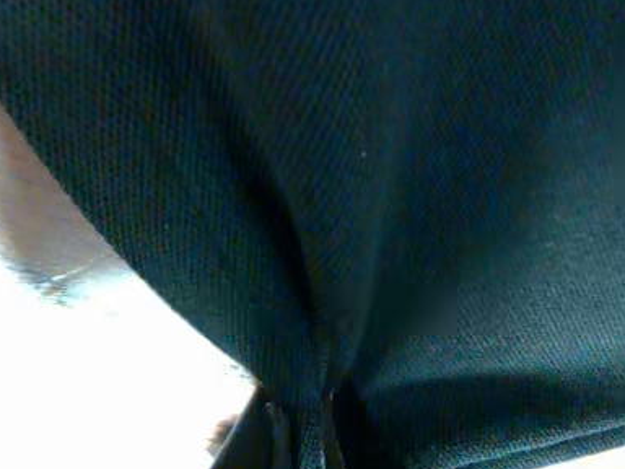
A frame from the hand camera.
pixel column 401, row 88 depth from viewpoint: 0.07 m.
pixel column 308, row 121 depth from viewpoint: 0.07 m.
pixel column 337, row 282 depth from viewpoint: 0.09 m.
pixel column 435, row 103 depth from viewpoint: 0.08 m.
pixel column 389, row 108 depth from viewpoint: 0.07 m.
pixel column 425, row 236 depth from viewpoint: 0.09 m.
